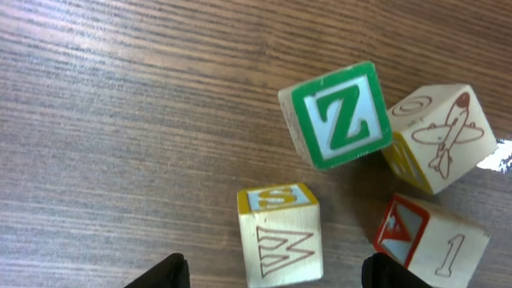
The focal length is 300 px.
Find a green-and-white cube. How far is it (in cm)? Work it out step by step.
Pixel: (333, 106)
Opposite edges: (324, 75), (353, 159)
Apparent size = √((353 - 324)² + (159 - 75)²) = 89 px
Physical size ≈ 3.0 cm
Depth = focal length × physical size / apparent size = 300 × 3.0 / 89 = 10.1 cm
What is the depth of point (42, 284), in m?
0.130
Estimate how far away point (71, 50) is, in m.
0.113
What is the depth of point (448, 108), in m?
0.104
